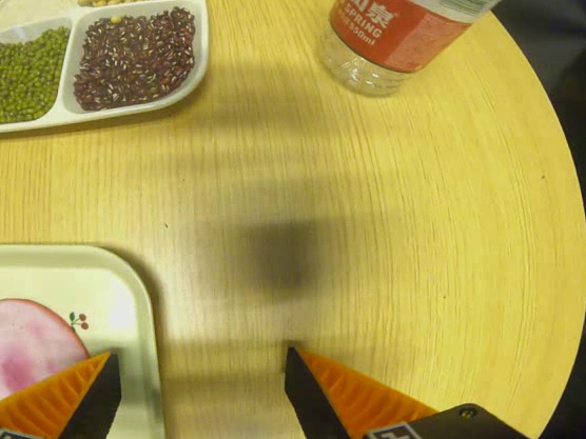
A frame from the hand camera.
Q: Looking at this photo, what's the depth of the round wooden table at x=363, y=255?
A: Close to 15.2 cm.
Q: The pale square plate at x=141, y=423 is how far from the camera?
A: Around 12.0 cm.
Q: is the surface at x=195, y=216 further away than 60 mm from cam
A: yes
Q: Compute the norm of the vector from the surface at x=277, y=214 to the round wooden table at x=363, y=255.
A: They're about 4.4 cm apart.
